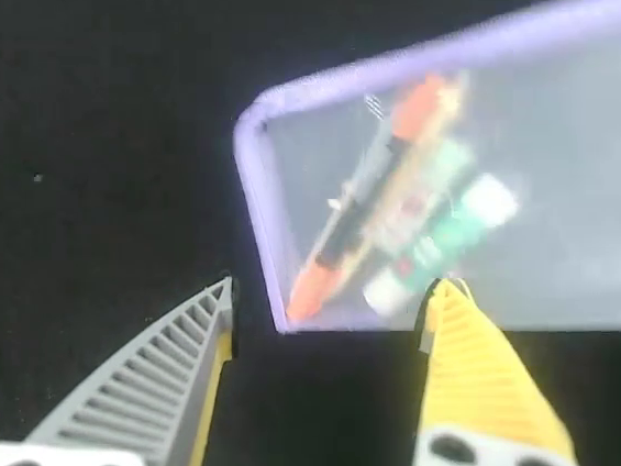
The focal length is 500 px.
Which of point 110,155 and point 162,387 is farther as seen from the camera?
point 110,155

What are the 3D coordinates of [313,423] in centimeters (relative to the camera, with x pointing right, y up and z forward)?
(0.2, -10.7, 28.5)

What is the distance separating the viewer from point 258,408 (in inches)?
11.05

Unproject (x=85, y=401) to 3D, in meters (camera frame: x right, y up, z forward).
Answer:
(-0.039, -0.029, 0.086)

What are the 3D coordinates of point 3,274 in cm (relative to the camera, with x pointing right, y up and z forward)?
(-16.4, -2.2, 26.3)

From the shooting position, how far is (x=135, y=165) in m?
0.286

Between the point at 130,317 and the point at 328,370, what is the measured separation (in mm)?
115

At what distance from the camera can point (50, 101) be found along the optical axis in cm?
28.0

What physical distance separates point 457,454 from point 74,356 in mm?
240

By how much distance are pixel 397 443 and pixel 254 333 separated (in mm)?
103

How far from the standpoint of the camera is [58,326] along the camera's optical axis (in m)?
0.265

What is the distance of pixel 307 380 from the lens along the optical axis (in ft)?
0.944

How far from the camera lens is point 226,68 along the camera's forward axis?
305 millimetres

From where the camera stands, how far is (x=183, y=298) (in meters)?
0.280

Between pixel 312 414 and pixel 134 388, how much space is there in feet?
0.691

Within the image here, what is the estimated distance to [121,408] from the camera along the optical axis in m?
0.085

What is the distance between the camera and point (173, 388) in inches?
3.67

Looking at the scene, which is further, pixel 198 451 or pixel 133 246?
pixel 133 246

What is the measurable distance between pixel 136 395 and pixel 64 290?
206 mm

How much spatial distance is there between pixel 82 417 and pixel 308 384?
0.709 ft
